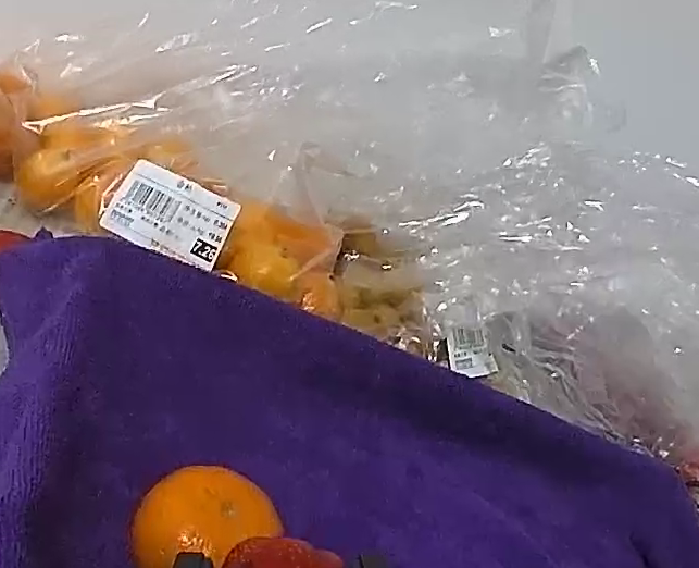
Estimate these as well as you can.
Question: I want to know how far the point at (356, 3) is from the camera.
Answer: In camera coordinates, the point at (356, 3) has a depth of 11.3 inches.

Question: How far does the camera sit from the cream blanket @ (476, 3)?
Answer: I can't see the cream blanket here.

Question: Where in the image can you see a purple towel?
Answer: (400, 432)

